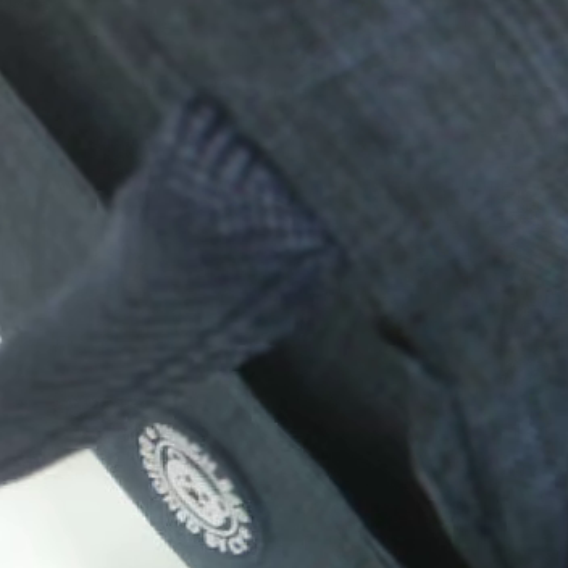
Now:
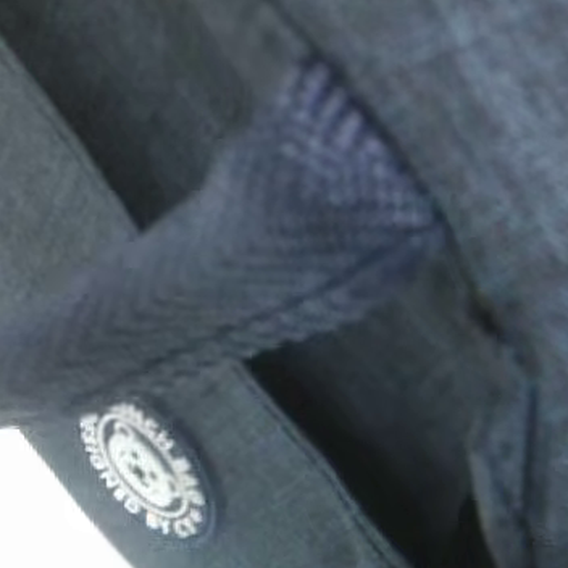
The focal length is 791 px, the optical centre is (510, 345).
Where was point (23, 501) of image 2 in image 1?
out of view
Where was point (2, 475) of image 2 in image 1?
out of view
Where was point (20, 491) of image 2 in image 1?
out of view
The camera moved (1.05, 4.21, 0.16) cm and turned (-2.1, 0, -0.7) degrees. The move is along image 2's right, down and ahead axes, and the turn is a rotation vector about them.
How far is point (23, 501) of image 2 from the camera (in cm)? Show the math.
Match in image 1: out of view, so can't triangulate
Depth ≈ 23.0 cm
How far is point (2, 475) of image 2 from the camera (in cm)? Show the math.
Match in image 1: out of view, so can't triangulate
Depth ≈ 22.9 cm
